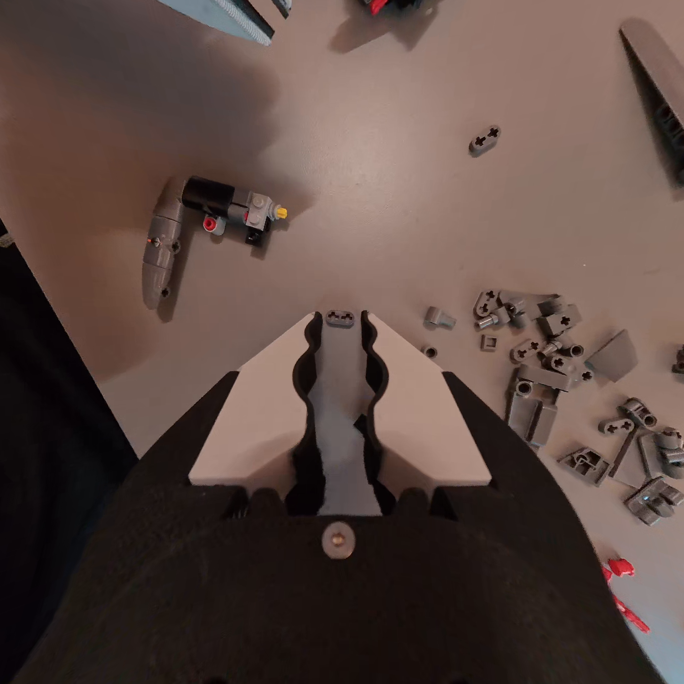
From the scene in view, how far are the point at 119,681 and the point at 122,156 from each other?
0.205 meters

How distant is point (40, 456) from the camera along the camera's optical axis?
0.559ft

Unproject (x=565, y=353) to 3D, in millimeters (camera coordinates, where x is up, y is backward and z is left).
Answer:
(-6, -151, -118)

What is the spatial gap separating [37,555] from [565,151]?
36.1cm

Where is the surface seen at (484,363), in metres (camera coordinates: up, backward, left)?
(-0.012, -0.157, -0.078)

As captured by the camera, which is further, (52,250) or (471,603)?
(52,250)

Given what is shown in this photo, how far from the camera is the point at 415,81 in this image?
0.148 m

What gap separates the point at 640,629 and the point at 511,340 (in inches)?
7.27

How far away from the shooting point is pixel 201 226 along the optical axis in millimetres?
156

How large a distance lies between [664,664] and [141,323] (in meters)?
0.357

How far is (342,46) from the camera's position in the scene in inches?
5.81

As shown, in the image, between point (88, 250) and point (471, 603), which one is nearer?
point (471, 603)

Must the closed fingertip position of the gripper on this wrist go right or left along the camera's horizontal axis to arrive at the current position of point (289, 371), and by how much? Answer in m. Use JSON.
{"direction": "left", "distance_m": 0.017}

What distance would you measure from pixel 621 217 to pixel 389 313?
0.130 m

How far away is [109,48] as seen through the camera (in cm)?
15.0

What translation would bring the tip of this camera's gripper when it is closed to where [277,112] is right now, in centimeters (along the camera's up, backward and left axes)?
(10.6, 0.2, 3.4)

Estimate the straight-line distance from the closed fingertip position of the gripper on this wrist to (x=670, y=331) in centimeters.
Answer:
17.5

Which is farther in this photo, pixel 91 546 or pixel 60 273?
pixel 60 273

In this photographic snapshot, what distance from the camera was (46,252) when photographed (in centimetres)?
15.8

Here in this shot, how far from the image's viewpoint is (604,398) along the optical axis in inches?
6.17

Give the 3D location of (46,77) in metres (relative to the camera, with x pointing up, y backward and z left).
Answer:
(0.140, -0.152, 0.156)

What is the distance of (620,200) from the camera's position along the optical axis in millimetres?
149

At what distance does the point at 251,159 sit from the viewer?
15.3cm

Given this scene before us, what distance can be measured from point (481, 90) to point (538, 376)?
0.149 metres

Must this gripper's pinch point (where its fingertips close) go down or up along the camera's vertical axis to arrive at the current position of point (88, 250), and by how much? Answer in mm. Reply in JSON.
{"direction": "up", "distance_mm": 35}
